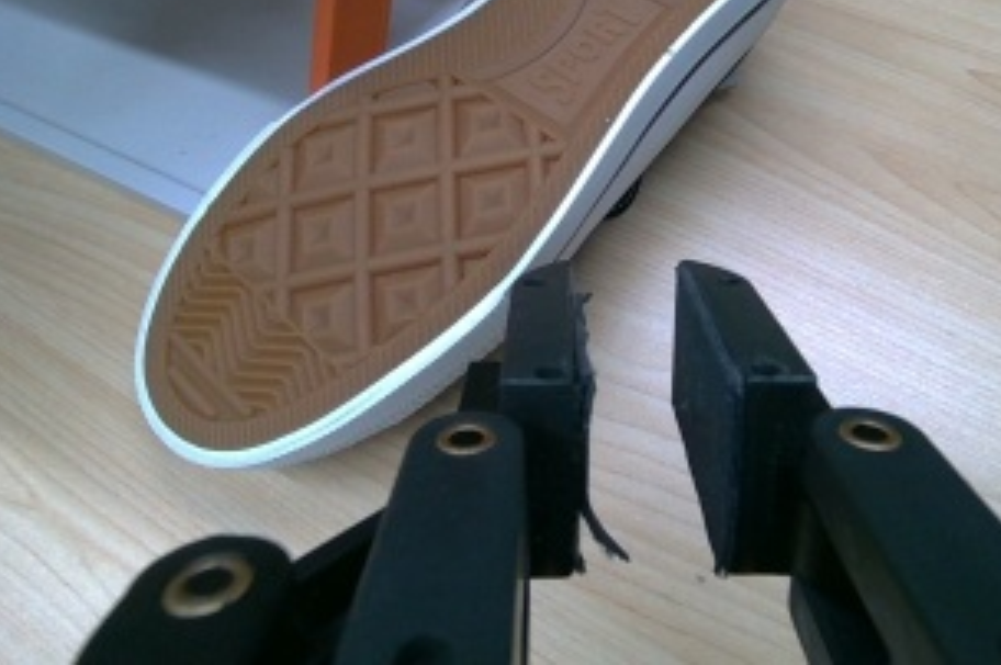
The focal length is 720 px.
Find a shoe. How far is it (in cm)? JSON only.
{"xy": [446, 169], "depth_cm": 18.9}
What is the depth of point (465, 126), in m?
0.20
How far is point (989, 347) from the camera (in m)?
0.22
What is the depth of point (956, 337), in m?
0.23
